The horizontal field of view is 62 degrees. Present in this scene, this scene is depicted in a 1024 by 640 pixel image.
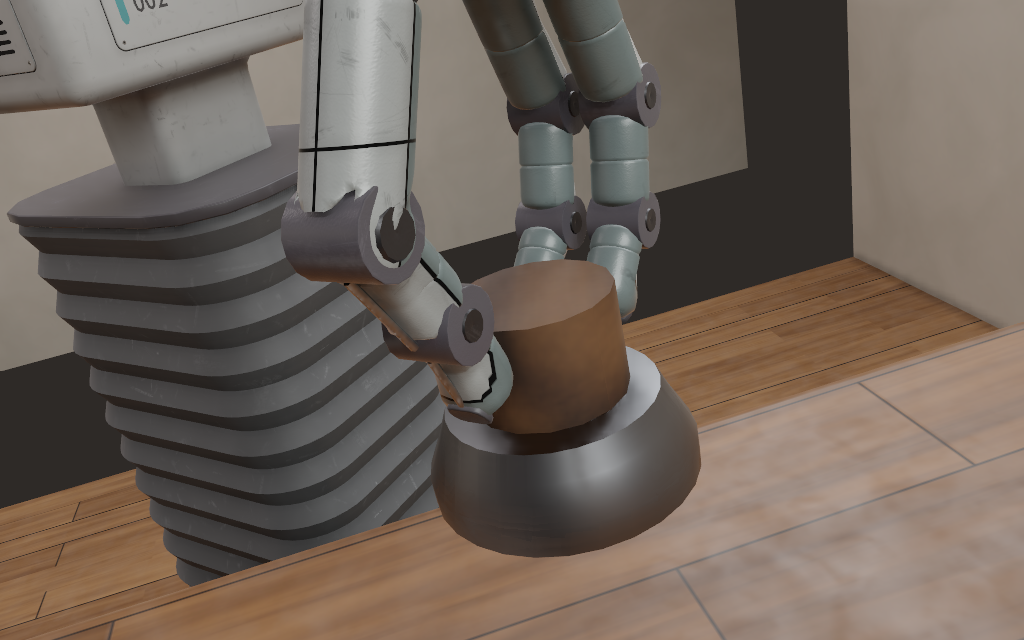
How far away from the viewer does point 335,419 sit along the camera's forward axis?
35.51 inches

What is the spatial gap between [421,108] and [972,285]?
2.20m

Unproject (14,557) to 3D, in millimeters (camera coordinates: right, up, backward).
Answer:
(-1335, -637, -2276)

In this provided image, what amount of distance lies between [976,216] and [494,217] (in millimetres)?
2041

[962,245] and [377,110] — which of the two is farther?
[962,245]

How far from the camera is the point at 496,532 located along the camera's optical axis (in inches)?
8.33

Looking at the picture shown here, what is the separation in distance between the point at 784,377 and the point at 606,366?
2252 mm

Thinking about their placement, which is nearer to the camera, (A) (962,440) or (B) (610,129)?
(B) (610,129)

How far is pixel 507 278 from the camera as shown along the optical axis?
233 mm

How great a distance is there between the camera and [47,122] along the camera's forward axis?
10.667 feet

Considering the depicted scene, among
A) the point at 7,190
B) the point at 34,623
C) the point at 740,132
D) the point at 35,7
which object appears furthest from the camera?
the point at 740,132

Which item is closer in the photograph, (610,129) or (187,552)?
(610,129)

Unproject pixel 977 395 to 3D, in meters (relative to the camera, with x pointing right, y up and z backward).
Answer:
(0.327, -0.053, -0.596)

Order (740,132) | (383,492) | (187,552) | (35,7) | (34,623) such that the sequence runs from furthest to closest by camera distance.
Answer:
(740,132)
(34,623)
(187,552)
(383,492)
(35,7)

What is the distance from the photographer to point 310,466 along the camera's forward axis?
0.90m

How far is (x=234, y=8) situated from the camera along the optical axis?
0.84 metres

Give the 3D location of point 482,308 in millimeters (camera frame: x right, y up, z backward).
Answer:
(-7, 3, -190)

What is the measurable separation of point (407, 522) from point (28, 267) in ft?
11.22

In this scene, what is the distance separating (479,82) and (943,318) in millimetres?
2059

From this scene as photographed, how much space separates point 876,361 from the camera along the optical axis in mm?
2322

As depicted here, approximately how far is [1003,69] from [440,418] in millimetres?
1811

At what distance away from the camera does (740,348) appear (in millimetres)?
2529

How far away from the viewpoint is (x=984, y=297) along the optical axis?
237.4 centimetres
